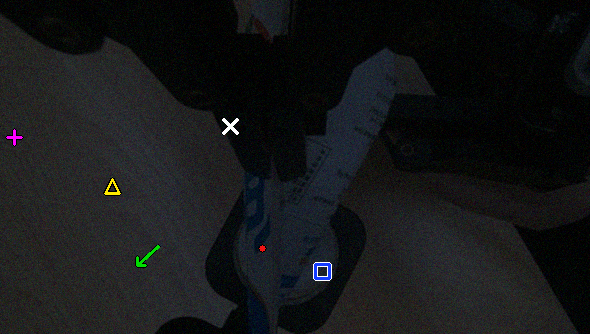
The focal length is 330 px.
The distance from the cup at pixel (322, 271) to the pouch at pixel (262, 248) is 3 in.
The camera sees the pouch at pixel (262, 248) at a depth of 5 in.
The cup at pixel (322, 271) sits 7 in from the camera.
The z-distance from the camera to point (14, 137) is 11 in.
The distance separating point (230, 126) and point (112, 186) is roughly 9 in.
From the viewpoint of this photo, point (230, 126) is 3 in away.
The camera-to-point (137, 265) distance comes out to 10 in.
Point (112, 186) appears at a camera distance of 10 in.
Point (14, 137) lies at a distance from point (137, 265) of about 6 in.
